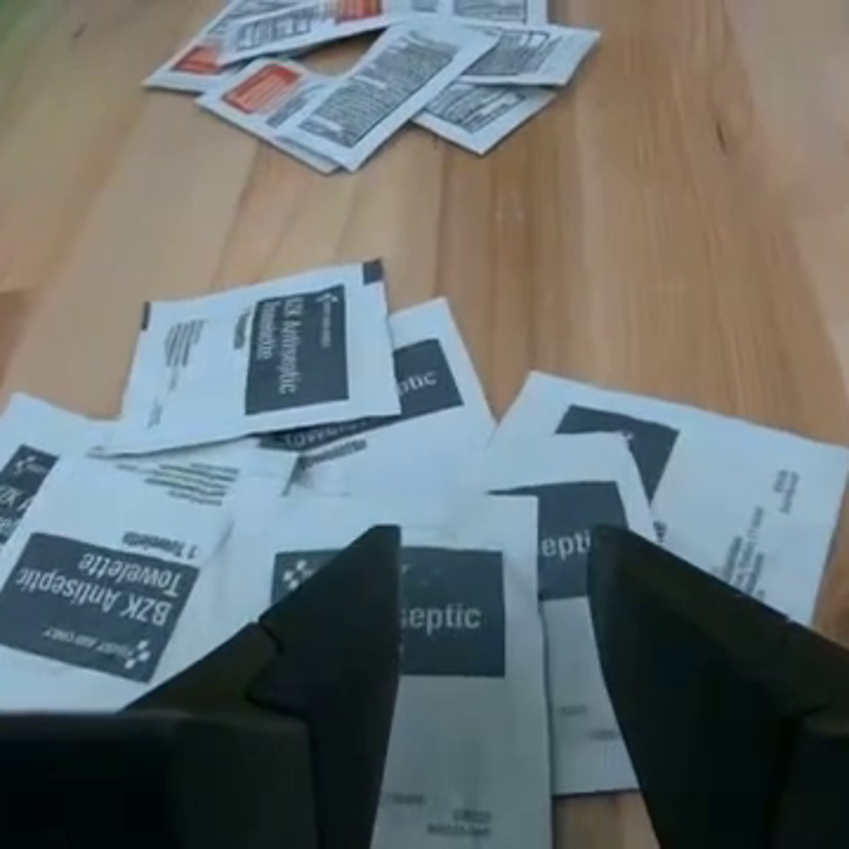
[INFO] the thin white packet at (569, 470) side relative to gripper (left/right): Right
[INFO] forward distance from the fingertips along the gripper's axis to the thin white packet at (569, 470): 24 millimetres
